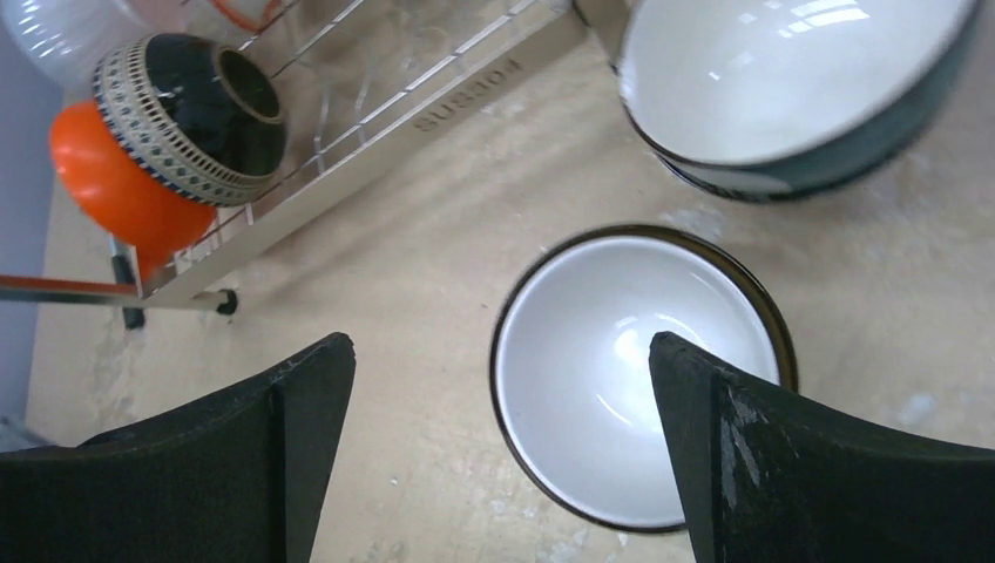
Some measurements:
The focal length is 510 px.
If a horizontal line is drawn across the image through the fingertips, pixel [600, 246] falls above it.
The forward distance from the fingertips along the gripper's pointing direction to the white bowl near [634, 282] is 60 millimetres.
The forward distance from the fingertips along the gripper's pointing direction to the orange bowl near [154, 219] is 166 millimetres.
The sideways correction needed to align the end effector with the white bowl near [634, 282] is 57 millimetres right.
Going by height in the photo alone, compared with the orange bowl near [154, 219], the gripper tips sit lower.
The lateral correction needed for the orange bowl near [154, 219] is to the left.
